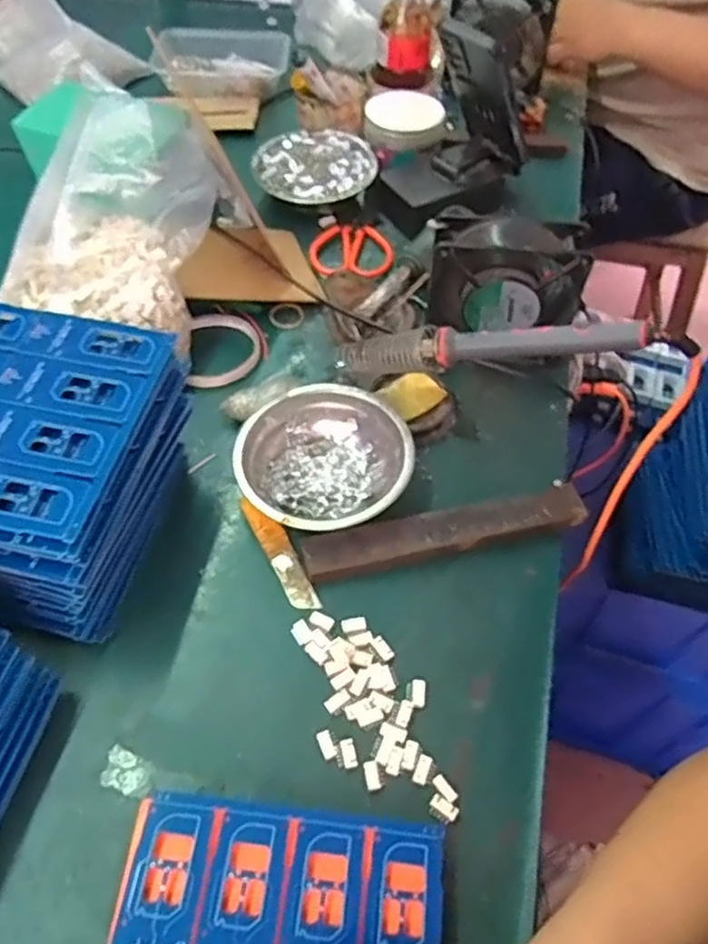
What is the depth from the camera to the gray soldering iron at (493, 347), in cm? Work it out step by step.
Opposite edges: (341, 358), (648, 329)
Real span across the line of sight ≈ 20.9 cm
Span in pixels = sqrt((648 - 341)^2 + (358 - 329)^2) = 308 px
Focal length ≈ 690 px
Depth = focal length * real span / span in pixels = 690 * 20.9 / 308 = 46.8 cm
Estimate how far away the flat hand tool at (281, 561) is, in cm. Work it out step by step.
Opposite edges: (244, 498), (303, 610)
Real span across the line of sight ≈ 8.9 cm
Span in pixels = sqrt((303 - 244)^2 + (610 - 498)^2) = 127 px
Depth = focal length * real span / span in pixels = 690 * 8.9 / 127 = 48.4 cm
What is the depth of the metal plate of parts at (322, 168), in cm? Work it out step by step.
Opposite edges: (251, 168), (378, 168)
Real span across the line of sight ≈ 13.3 cm
Span in pixels = 378 - 251 = 127 px
Depth = focal length * real span / span in pixels = 690 * 13.3 / 127 = 72.3 cm
